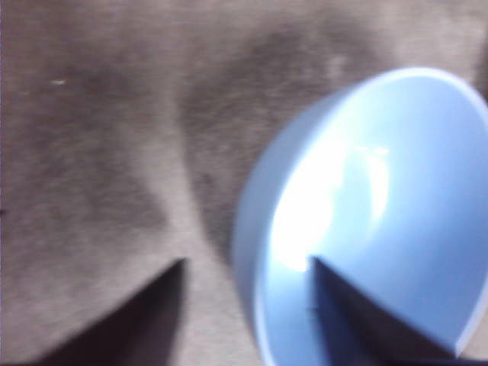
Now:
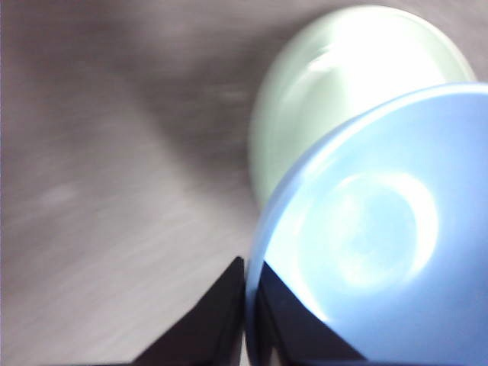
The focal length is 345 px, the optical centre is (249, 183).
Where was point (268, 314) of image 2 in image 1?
on the gripper
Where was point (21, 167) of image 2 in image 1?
[314, 12]
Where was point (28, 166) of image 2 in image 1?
[320, 15]
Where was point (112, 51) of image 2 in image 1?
out of view
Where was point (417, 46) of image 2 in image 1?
out of view
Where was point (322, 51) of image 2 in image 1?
out of view
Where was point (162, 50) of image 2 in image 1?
out of view
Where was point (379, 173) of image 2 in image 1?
out of view
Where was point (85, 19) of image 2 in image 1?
out of view
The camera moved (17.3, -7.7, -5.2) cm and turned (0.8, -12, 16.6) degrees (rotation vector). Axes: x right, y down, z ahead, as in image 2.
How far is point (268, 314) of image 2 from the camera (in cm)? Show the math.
Same point in image 1: it moves with the camera, so can't triangulate
Estimated depth ≈ 8.5 cm
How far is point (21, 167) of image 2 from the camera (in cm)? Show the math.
Same point in image 1: (314, 12)
Lens distortion: small
Without the rotation = (314, 12) rotated by (-0.8, 12, -16.6) degrees = (336, -13)
Parallax in x = 336 - 21 = 315 px
Pixels from centre = 336 - 249 = 87 px
Depth = (focal length × move right - pixels from centre × move ahead) / parallax = (345 × 17.3 - 87 × (-5.2)) / 315 = (5968.5 - (-452.4)) / 315 = 6420.9 / 315 = 20.4 cm
